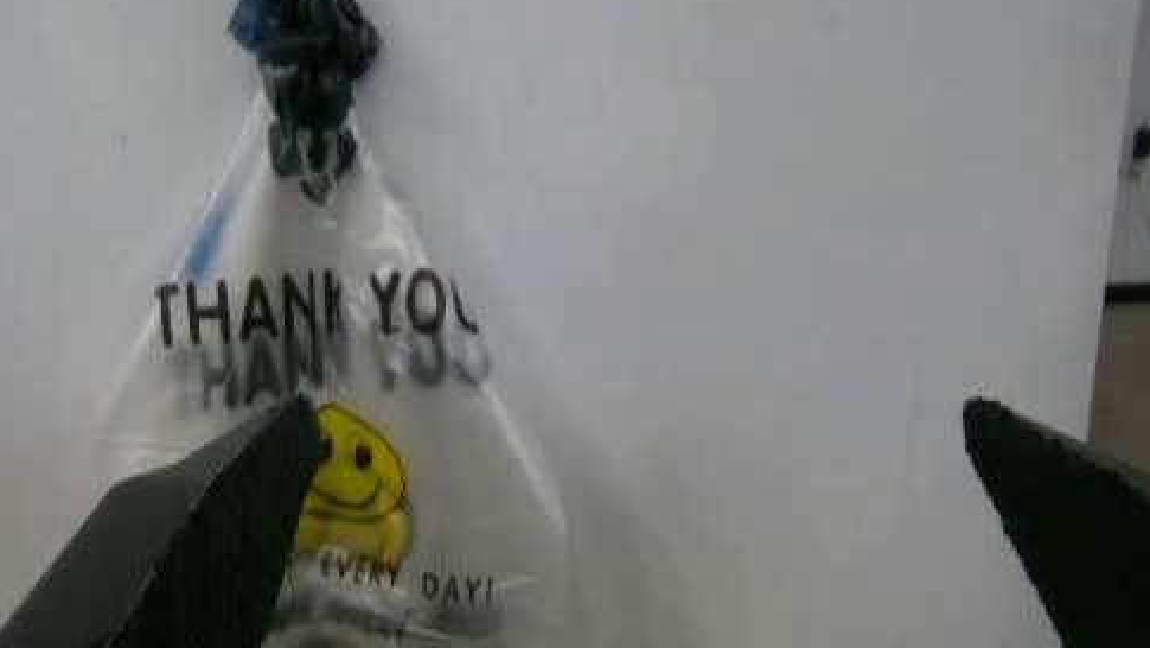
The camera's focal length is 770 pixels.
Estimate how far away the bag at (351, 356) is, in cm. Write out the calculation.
True size ≈ 25.1 cm
Opposite edges: (106, 420), (485, 322)
Size in pixels = √((485 − 106)² + (420 − 322)²) = 391 px
Depth = focal length × true size / size in pixels = 770 × 25.1 / 391 = 49.4 cm
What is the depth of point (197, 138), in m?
0.488
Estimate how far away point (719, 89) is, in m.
0.476
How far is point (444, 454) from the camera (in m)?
0.487
